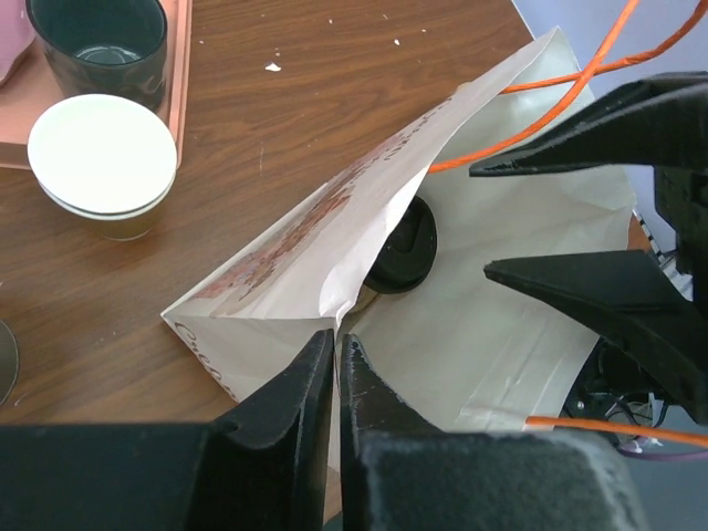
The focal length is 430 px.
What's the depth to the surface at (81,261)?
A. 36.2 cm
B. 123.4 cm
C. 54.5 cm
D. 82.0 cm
A
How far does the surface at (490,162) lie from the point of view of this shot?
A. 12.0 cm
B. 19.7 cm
B
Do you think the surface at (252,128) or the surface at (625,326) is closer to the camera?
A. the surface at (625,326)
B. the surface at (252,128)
A
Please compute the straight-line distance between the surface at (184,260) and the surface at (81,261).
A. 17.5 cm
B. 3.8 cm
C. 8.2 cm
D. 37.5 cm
C
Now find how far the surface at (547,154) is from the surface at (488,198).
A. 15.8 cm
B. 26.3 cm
A
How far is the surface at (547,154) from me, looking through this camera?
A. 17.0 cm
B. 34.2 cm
A
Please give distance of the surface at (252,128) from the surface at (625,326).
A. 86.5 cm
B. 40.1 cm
B
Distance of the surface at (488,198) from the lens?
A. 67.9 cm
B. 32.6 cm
B
